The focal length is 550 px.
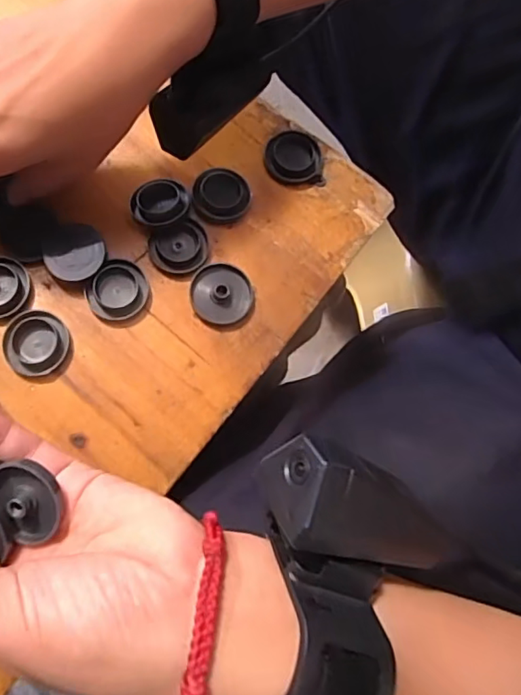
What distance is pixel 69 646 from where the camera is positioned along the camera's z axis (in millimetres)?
170

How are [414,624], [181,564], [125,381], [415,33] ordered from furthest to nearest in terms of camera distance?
1. [415,33]
2. [125,381]
3. [414,624]
4. [181,564]

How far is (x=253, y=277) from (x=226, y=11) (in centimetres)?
13.3

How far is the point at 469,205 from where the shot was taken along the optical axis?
1.564ft

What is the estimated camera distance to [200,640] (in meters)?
0.18

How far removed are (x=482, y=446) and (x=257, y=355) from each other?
5.85 inches

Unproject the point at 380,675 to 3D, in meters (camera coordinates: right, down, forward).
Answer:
(0.033, 0.099, 0.198)

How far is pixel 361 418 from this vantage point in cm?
35.3

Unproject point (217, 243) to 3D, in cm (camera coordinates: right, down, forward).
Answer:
(-2.6, -6.0, 29.7)

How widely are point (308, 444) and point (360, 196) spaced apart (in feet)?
0.58

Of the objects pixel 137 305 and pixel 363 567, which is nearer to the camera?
pixel 363 567

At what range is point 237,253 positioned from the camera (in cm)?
29.9

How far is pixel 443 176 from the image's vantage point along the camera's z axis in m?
0.48

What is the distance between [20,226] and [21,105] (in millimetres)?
84

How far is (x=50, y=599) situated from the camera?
173mm

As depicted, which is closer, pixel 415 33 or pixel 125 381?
pixel 125 381

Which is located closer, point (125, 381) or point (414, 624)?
point (414, 624)

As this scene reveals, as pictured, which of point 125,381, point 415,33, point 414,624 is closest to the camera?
point 414,624

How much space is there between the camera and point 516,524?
0.34 meters

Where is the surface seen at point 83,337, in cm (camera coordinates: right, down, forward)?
(-9.3, -0.7, 27.2)

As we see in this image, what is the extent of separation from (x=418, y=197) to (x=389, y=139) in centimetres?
5.6

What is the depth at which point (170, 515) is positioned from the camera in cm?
20.8

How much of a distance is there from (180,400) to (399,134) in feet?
1.08
